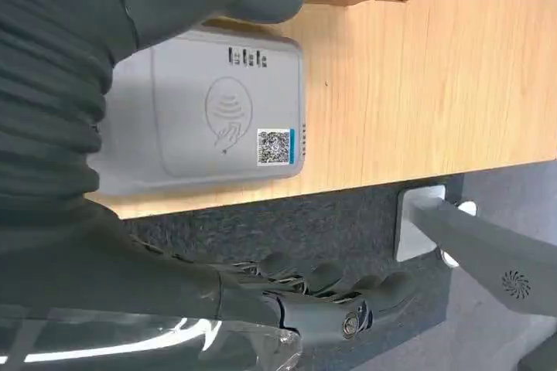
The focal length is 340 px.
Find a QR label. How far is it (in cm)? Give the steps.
Position in the image: (274, 141)
Endpoints: (274, 129), (274, 165)
Apparent span = 165 - 129 = 36 px
Actual span ≈ 2.1 cm
Depth = focal length * actual span / apparent span = 340 * 2.1 / 36 = 19.8 cm
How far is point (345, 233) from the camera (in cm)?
131.2
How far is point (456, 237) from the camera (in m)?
1.273
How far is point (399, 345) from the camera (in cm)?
167.9
